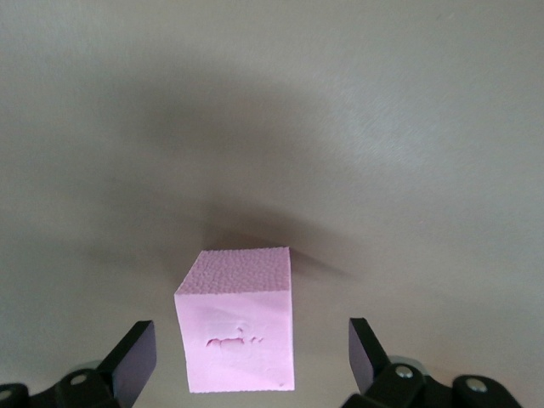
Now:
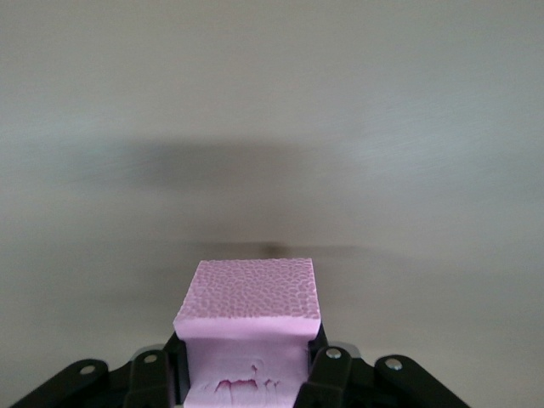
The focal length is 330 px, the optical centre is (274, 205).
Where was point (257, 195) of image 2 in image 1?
[35, 51]
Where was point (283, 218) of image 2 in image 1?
[60, 86]
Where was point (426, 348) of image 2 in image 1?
[182, 266]
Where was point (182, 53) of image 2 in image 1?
out of view
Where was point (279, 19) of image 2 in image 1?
out of view
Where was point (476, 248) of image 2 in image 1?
[250, 180]
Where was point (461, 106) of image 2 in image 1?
[268, 21]
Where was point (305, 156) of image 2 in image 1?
[94, 24]
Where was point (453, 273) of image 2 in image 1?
[222, 198]
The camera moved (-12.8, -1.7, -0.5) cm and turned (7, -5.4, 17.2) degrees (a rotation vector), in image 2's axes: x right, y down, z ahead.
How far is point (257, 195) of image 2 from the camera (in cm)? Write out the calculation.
Match in image 1: (35, 51)
Lens distortion: small
With the camera's turn undone = (35, 51) rotated by (-7, 5.4, -17.2) degrees = (61, 169)
Disparity in x = 61 - 257 = -196 px
Pixels from centre = 61 - 274 = -213 px
Depth = (focal length * move right - pixels from centre * move ahead) / disparity = (330 * (-12.8) - (-213) * (-0.5)) / (-196) = (-4224 - 106.5) / (-196) = -4330.5 / (-196) = 22.1 cm
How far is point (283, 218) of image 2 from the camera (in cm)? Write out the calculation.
Match in image 1: (60, 86)
Lens distortion: small
With the camera's turn undone = (60, 86) rotated by (-7, 5.4, -17.2) degrees = (88, 192)
Disparity in x = 88 - 283 = -195 px
Pixels from centre = 88 - 274 = -186 px
Depth = (focal length * move right - pixels from centre * move ahead) / disparity = (330 * (-12.8) - (-186) * (-0.5)) / (-195) = (-4224 - 93) / (-195) = -4317 / (-195) = 22.1 cm
